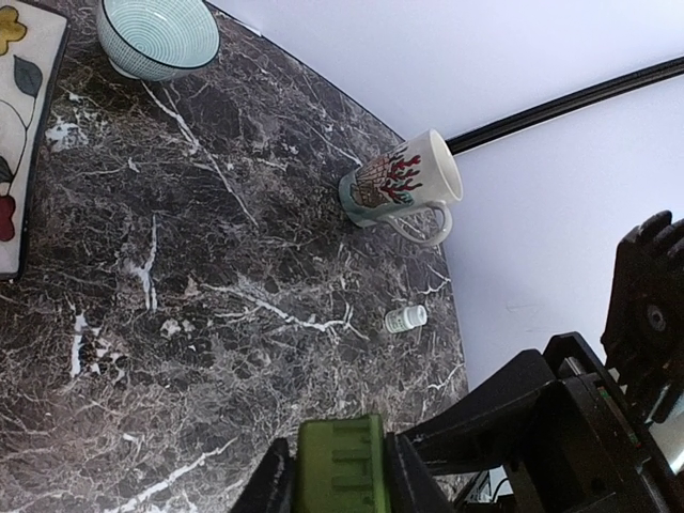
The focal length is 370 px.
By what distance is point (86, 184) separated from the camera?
20.8 centimetres

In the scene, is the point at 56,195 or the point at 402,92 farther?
the point at 402,92

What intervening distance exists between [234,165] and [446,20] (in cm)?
40.6

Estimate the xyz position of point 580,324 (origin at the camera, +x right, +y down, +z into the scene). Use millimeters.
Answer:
(507, 135, 625)

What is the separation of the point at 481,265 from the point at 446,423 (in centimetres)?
72.5

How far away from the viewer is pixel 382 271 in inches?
19.84

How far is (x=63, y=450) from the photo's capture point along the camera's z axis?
0.498 feet

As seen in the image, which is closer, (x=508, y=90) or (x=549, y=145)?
(x=508, y=90)

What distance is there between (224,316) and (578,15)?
697 mm

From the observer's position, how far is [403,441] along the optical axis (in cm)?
8.5

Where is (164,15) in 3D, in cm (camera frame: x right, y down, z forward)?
(-14.8, -21.3, 25.0)

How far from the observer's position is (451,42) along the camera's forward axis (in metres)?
0.510

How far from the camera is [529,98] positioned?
0.675m

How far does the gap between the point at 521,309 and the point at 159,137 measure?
73.0cm

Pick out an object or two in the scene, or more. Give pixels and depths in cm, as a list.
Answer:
- teal bowl [158,34]: 25.9 cm
- pill box [339,469]: 8.2 cm
- cream mug [406,184]: 40.6 cm

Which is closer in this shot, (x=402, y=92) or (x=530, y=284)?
(x=402, y=92)

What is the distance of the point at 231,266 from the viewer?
0.298 meters

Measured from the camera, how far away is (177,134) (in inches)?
11.17
